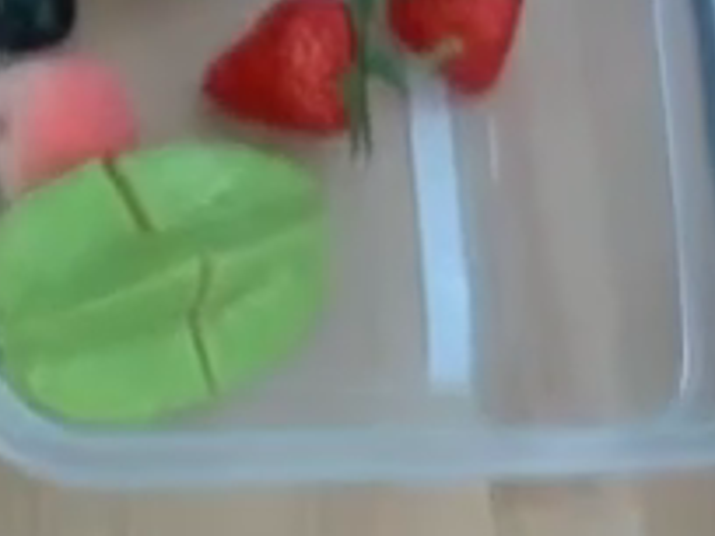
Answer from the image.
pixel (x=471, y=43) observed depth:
0.29 meters
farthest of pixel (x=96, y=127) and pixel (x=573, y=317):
pixel (x=573, y=317)
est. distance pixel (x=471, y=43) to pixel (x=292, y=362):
0.09 meters
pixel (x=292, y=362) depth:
0.26 meters
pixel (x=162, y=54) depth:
0.26 meters
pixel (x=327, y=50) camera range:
0.27 meters
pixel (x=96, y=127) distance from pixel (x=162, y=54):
0.05 meters
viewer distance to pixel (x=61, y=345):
0.20 meters
